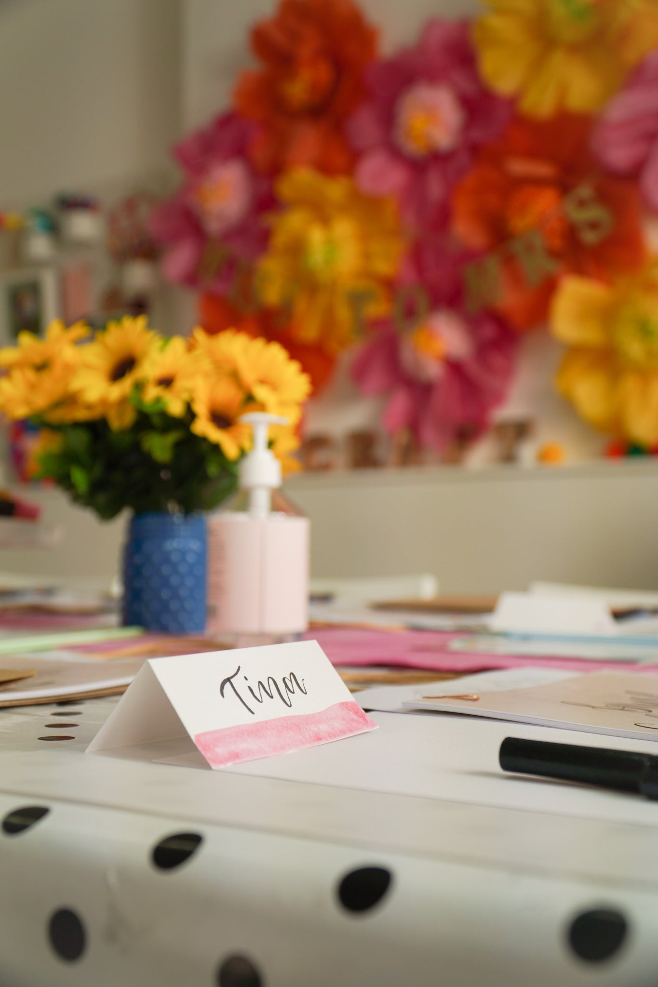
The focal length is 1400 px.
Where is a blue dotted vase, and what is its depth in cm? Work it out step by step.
Location: (166, 572)
Opposite edges: (165, 513), (165, 632)
Span in pixels = 632 - 513 = 119 px
Real span ≈ 10.2 cm
Depth = focal length × real span / span in pixels = 1400 × 10.2 / 119 = 120.0 cm
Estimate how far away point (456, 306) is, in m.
2.696
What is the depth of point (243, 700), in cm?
73.4
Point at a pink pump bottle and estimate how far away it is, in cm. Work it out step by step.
Location: (259, 553)
Opposite edges: (257, 643), (261, 412)
Span in pixels = √((261 - 257)² + (643 - 412)²) = 231 px
Real span ≈ 17.5 cm
Depth = focal length × real span / span in pixels = 1400 × 17.5 / 231 = 106.1 cm
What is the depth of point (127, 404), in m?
1.181
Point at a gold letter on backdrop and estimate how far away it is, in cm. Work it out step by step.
Location: (588, 215)
Opposite edges: (574, 189), (601, 240)
Span in pixels = √((601 - 574)² + (240 - 189)²) = 58 px
Real span ≈ 10.3 cm
Depth = focal length × real span / span in pixels = 1400 × 10.3 / 58 = 248.6 cm
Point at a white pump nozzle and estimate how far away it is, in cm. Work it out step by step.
Location: (261, 463)
Opposite edges: (259, 516), (262, 412)
Span in pixels = √((262 - 259)² + (516 - 412)²) = 104 px
Real span ≈ 8.0 cm
Depth = focal length × real span / span in pixels = 1400 × 8.0 / 104 = 107.7 cm
